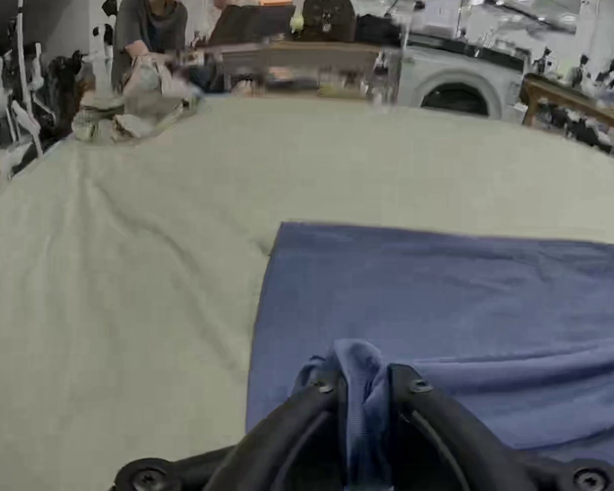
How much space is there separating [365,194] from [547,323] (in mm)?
245

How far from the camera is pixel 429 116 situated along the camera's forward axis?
0.71 metres

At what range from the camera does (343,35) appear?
0.96 metres

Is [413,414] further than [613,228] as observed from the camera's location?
No

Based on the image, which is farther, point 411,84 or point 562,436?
point 411,84

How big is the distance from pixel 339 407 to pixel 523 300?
211mm

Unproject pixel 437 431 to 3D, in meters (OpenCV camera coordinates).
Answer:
(0.033, 0.051, 0.061)

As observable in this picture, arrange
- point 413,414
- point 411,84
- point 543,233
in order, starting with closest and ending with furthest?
point 413,414 < point 543,233 < point 411,84

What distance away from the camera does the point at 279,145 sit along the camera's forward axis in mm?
467

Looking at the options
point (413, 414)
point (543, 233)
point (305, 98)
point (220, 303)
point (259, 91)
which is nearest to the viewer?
point (413, 414)

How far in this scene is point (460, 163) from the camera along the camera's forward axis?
433mm

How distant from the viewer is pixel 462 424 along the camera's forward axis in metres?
0.06

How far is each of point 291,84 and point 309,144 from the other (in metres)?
1.46

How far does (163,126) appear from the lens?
0.57 metres

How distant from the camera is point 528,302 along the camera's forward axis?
19.3 cm

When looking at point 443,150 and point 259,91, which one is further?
point 259,91

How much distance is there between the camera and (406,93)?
3.548ft

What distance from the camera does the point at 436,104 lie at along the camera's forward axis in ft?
3.60

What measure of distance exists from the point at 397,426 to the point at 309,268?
167mm

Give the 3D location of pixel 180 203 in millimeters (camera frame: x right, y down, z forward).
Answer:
(-154, -49, 326)

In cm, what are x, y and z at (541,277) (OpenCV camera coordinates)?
(22.6, 3.3, 21.3)

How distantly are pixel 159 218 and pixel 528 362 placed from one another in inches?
14.39

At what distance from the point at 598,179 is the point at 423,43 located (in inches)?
34.43
